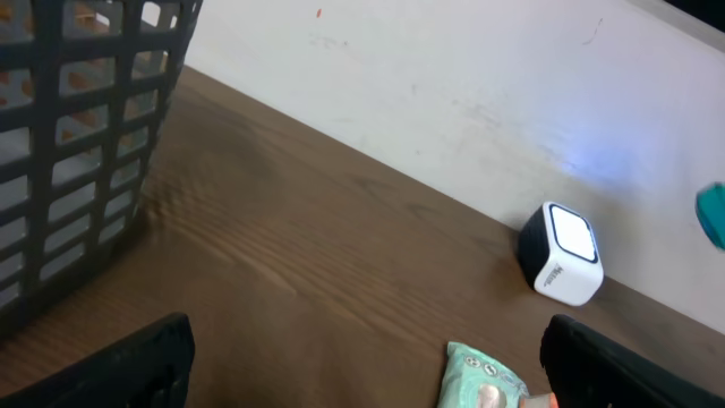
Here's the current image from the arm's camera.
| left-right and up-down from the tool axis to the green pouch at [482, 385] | right: 9.1 cm; down: 17.9 cm |
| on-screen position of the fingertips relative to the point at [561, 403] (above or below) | above |
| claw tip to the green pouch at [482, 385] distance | 23.6 cm |
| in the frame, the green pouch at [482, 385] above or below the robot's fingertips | below |
